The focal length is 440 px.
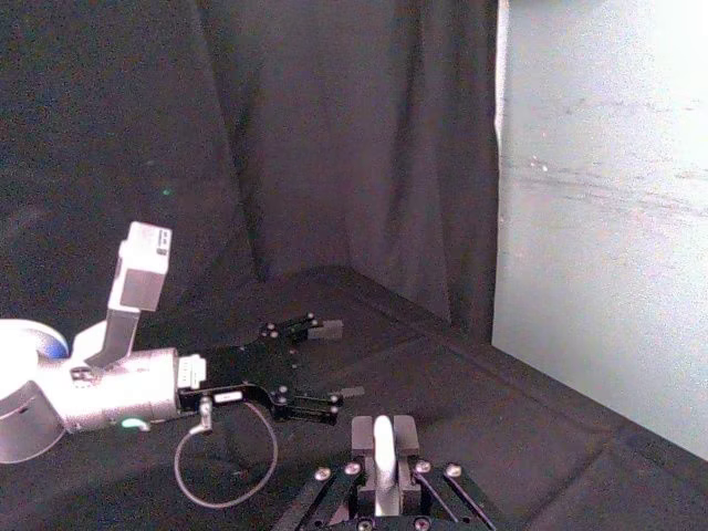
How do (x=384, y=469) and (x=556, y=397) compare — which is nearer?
(x=384, y=469)

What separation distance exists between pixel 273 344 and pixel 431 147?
57.6 cm

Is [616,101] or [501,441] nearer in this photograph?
[501,441]

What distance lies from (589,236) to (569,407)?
1.264 feet

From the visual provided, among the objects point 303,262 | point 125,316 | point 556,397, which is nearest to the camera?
point 125,316

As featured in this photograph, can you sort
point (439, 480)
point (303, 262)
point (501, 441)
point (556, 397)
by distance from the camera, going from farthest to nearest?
point (303, 262) → point (556, 397) → point (501, 441) → point (439, 480)

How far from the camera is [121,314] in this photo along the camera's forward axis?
0.917 ft

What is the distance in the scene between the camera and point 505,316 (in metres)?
0.944

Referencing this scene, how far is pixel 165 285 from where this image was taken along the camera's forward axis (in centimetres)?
76.4

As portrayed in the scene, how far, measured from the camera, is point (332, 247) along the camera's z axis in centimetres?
89.0

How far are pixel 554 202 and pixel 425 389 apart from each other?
18.26 inches

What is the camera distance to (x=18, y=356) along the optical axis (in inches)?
11.90

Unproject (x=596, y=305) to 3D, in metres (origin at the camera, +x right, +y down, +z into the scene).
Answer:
(0.429, 0.070, 0.764)

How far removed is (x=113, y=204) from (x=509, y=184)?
2.323 ft

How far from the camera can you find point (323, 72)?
2.449 ft

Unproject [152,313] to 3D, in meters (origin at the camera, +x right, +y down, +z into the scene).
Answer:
(-0.356, 0.084, 0.766)

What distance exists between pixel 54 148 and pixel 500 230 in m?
0.793

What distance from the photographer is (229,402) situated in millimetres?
364

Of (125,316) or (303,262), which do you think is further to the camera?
(303,262)

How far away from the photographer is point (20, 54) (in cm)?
57.5

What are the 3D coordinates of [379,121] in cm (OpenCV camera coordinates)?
(4.9, -26.8, 80.3)

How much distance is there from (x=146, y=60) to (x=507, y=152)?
2.094 ft

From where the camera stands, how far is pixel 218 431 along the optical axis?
47.0cm
